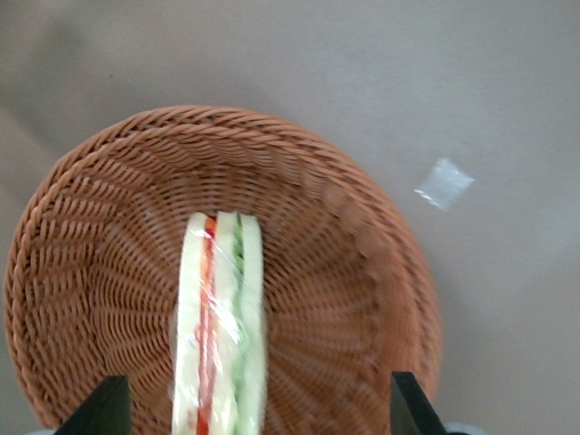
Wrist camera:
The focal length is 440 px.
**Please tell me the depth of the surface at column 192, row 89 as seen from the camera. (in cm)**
32.4 centimeters.

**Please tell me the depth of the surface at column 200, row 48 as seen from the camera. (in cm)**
31.9 centimeters.

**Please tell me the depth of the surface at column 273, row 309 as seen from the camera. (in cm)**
32.9 centimeters.

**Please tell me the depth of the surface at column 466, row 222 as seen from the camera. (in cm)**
31.3 centimeters.

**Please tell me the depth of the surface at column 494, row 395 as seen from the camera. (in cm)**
32.8 centimeters.

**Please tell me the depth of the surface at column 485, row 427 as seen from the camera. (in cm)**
33.3 centimeters.

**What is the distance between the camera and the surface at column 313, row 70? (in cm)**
31.1 centimeters.

